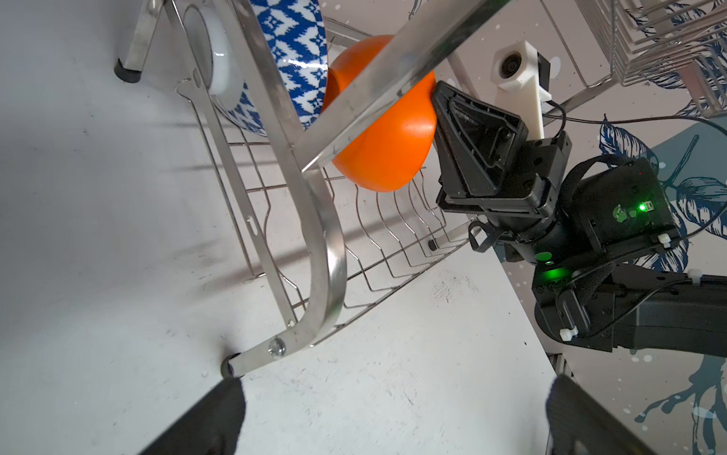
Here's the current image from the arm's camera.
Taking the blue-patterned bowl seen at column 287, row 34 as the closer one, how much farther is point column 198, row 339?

0.045 m.

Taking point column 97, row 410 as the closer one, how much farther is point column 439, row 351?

0.204 m.

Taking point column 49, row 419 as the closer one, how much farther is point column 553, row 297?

0.090 m.

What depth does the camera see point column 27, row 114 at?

0.212 m.

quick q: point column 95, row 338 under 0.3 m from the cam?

Yes.

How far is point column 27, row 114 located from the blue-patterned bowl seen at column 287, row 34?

0.170 m.

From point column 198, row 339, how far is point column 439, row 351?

0.272 m.

